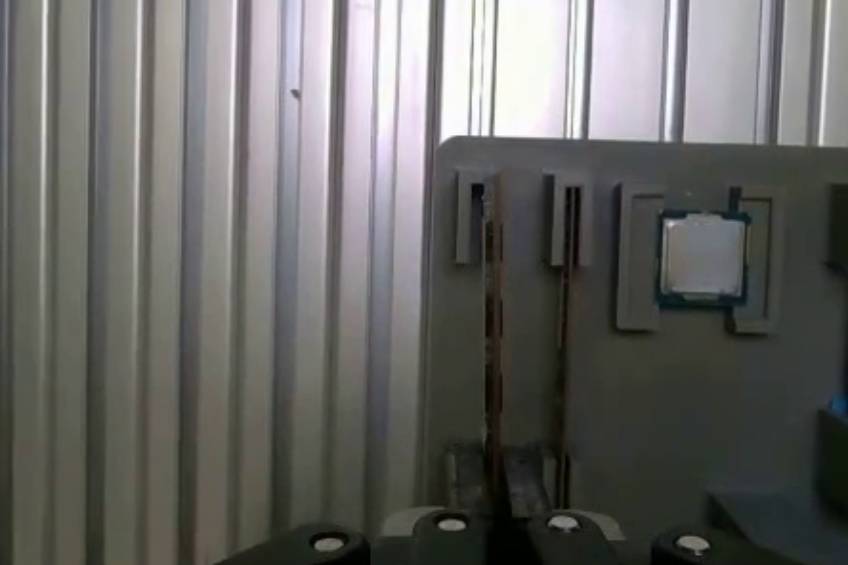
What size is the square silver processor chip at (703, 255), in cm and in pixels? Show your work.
Physical size ~ 3.4 cm
Edges: (702, 301), (705, 213)
Apparent size = sqrt((705 - 702)**2 + (301 - 213)**2) = 88 px
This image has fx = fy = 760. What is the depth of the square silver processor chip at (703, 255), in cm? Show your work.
Depth = focal length * physical size / apparent size = 760 * 3.4 / 88 = 29.4 cm
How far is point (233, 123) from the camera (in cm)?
31.0
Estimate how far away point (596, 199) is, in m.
0.301
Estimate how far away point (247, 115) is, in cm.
31.1
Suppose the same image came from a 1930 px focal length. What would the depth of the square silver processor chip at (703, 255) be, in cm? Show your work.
Depth = focal length * physical size / apparent size = 1930 * 3.4 / 88 = 74.6 cm
